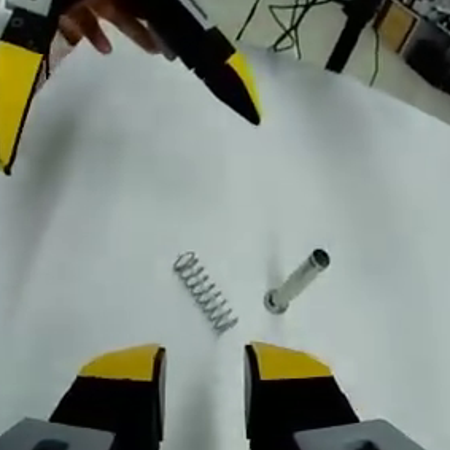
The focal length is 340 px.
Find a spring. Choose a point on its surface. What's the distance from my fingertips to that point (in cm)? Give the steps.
Where the fingertips would meet: pixel (203, 355), depth ≈ 12.5 cm
Spring: pixel (209, 298), depth ≈ 19.4 cm
Forward = object depth - fingertip depth = 19.4 - 12.5 = 6.9 cm
Right of the fingertips ≈ 0.5 cm
Down from the fingertips ≈ -0.4 cm
Distance = √(forward² + right² + down²) = √(6.9² + 0.5² + (-0.4)²) = 6.9 cm
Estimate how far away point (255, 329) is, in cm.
19.1
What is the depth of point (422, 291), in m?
0.24
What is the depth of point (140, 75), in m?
0.35
